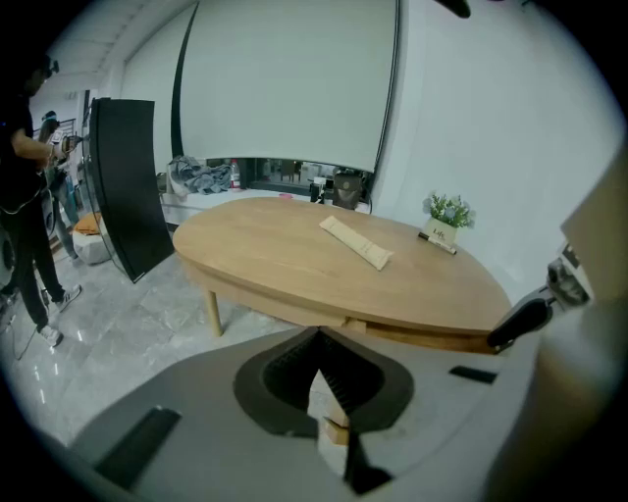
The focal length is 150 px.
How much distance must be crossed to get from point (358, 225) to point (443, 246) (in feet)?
1.003

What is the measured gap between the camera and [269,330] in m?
0.569

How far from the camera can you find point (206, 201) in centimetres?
87.0

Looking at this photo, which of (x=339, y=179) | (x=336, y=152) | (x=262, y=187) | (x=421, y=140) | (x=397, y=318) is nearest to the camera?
(x=397, y=318)

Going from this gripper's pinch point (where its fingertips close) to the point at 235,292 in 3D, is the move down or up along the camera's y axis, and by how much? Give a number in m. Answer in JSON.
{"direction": "down", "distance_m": 0.032}

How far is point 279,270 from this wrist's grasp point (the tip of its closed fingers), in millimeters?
146

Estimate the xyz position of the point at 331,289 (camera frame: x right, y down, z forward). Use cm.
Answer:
(2.3, 5.7, 21.5)

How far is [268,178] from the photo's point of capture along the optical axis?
1202 mm

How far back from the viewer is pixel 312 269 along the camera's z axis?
250mm

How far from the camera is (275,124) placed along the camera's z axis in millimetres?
716

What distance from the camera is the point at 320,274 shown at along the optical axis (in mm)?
242

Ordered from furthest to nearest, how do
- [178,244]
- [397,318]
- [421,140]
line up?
[421,140], [178,244], [397,318]

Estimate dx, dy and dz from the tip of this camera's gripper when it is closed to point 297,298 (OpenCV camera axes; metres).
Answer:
(-0.033, 0.012, 0.090)

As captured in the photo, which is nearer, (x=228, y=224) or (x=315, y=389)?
(x=228, y=224)

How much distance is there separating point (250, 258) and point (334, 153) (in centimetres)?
76.6

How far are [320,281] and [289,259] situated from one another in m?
0.074

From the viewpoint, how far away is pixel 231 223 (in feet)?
1.198

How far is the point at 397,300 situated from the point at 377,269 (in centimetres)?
7.8

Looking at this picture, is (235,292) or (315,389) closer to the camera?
(235,292)

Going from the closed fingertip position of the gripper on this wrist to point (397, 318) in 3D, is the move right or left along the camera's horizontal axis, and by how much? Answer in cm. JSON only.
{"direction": "right", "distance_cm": 10.5}

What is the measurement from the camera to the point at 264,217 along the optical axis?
1.382ft

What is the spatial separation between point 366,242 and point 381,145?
0.680 m

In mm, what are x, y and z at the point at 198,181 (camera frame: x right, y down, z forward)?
(-836, -500, 838)

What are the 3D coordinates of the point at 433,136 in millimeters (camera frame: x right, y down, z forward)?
(534, -526, 466)

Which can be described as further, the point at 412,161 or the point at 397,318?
the point at 412,161

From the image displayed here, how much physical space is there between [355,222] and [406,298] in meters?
0.322

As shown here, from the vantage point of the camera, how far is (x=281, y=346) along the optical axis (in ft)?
0.256
